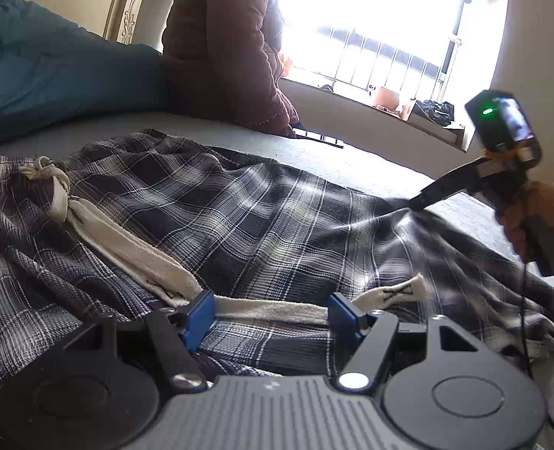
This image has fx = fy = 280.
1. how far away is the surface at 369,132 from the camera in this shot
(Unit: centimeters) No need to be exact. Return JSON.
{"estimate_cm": 133}
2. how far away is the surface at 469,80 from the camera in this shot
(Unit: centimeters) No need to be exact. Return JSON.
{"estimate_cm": 122}
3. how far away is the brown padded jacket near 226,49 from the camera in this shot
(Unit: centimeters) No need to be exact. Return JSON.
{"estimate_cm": 54}
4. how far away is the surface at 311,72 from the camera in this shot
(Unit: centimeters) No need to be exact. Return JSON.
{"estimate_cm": 177}
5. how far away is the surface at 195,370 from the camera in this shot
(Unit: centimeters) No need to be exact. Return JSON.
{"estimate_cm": 6}
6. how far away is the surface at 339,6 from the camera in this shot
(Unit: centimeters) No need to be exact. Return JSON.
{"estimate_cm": 156}
